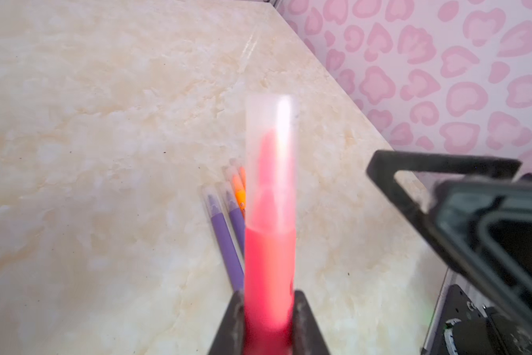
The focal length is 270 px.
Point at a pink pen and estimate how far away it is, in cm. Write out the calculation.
Location: (269, 316)
Edges: (245, 243), (295, 243)
Apparent size = 295 - 245 = 50 px
True size ~ 1.4 cm
Depth = focal length * true size / apparent size = 270 * 1.4 / 50 = 7.6 cm
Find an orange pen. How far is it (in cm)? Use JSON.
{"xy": [232, 176], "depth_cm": 36.4}
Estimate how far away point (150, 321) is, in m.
0.24
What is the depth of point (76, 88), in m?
0.33
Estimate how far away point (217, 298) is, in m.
0.28
